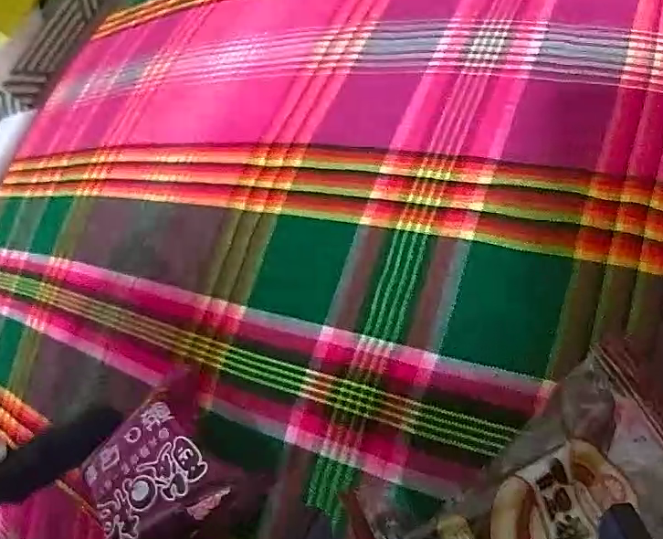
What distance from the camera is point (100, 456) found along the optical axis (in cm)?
16.8

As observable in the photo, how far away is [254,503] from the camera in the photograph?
16.7 cm

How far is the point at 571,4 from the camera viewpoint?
0.198 m

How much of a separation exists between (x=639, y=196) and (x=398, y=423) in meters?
0.100

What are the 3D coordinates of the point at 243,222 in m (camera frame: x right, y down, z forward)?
(-0.036, -0.019, 0.224)

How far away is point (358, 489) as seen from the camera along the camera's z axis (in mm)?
156

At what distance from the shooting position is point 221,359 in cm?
20.1

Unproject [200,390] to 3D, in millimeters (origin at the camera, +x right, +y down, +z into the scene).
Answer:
(-49, 42, 200)

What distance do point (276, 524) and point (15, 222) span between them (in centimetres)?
29.4

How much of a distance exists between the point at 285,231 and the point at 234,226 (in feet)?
0.088

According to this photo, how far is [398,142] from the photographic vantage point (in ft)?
0.665

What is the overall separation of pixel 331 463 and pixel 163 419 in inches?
2.16

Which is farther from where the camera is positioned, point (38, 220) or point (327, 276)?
point (38, 220)

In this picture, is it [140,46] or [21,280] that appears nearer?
[21,280]

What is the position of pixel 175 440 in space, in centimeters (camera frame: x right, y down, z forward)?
(-4.8, 4.9, 15.9)

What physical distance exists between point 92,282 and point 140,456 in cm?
12.8

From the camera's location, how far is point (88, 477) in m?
0.165

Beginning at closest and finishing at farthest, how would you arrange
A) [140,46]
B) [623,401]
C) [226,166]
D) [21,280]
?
[623,401] < [226,166] < [21,280] < [140,46]

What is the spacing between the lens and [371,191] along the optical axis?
199 mm

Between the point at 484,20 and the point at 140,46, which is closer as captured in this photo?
the point at 484,20

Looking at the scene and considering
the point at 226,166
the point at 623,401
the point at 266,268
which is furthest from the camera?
the point at 226,166

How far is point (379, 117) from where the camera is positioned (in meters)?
0.213

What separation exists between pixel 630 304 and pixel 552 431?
45 mm
